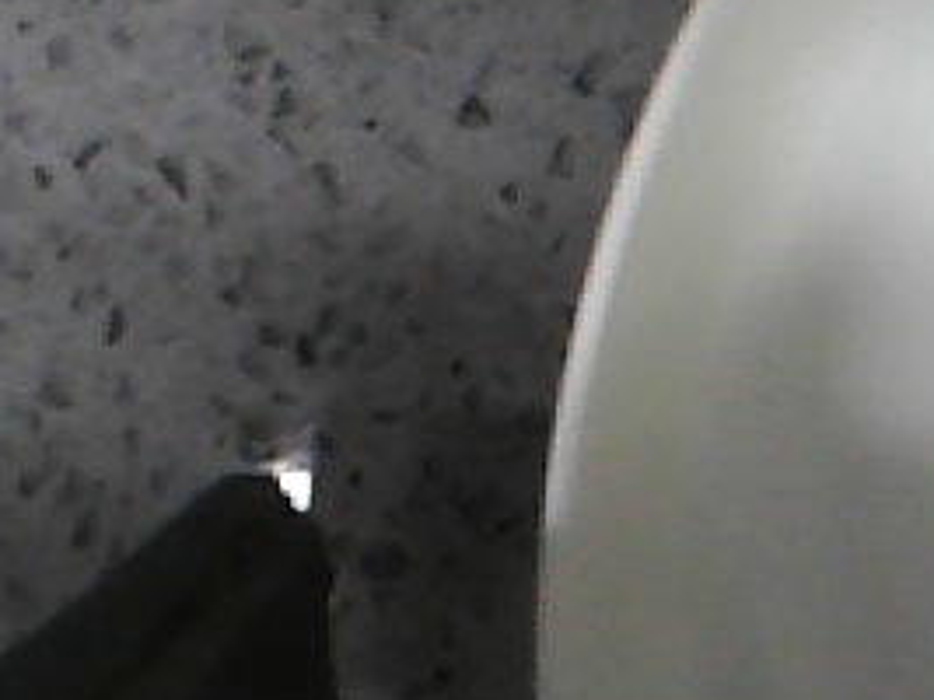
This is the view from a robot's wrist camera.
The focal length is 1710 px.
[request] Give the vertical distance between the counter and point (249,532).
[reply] It's 2.5 centimetres up.
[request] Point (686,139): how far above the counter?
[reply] Its height is 1.6 centimetres.
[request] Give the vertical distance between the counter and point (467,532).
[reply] It's 0.0 centimetres up.
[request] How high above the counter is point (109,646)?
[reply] It's 4.1 centimetres up.
